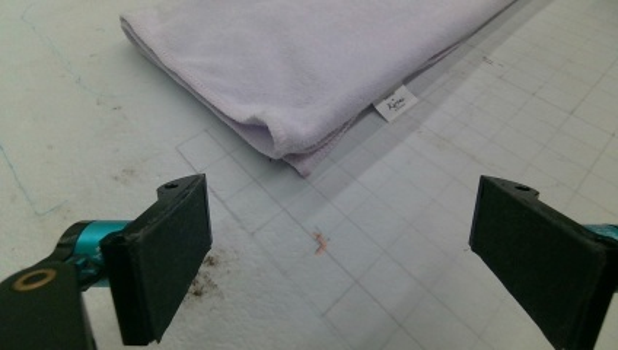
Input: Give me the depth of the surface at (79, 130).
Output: 7.2 inches.
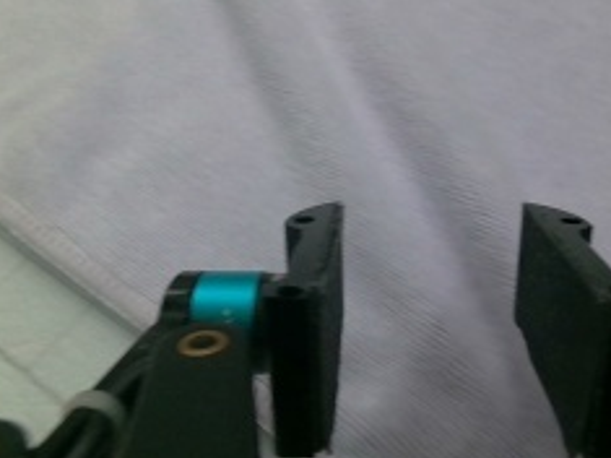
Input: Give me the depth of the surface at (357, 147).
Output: 6.4 inches.
